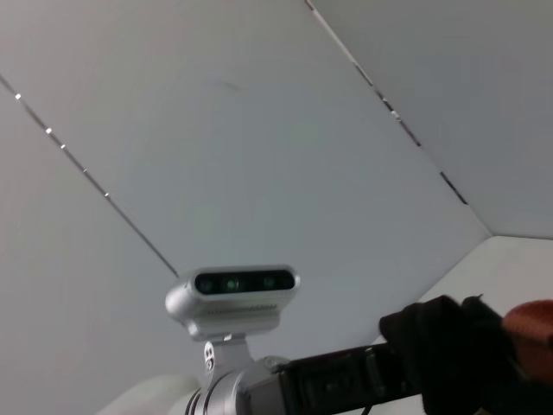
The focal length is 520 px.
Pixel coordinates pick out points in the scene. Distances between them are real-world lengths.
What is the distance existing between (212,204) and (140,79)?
0.196 metres

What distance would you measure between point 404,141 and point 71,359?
56.2cm

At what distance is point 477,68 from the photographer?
559 millimetres

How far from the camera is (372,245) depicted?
778mm

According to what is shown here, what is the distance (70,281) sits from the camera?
2.335 ft

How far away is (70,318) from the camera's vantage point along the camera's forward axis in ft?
2.338

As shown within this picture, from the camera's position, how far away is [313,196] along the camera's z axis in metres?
0.763

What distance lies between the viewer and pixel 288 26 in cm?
75.1

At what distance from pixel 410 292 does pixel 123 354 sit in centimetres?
42.3

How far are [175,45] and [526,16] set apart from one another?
0.453 m

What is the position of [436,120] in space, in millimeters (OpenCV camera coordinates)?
(204, -117, 696)

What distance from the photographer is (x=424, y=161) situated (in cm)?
78.6

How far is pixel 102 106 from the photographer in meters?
0.715

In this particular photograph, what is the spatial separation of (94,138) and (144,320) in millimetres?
258

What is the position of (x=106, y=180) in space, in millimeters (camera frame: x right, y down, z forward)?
(-239, -39, 717)

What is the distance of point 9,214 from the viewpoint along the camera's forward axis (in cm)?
69.9

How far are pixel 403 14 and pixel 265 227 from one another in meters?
0.334

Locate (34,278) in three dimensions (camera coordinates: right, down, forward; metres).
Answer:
(-0.331, 0.093, 0.705)
